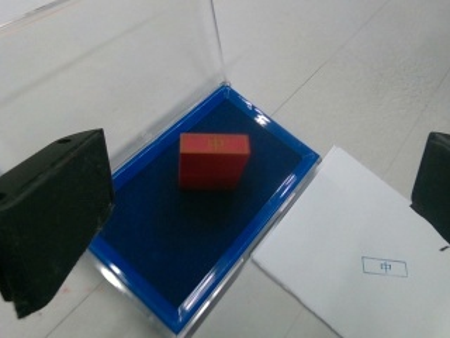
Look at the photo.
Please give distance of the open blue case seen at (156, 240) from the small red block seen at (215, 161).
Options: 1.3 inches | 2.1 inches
2.1 inches

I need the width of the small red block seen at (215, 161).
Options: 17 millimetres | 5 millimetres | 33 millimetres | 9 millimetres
33 millimetres

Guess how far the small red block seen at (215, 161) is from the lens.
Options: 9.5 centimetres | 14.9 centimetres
14.9 centimetres

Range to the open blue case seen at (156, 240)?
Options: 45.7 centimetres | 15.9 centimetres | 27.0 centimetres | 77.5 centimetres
15.9 centimetres

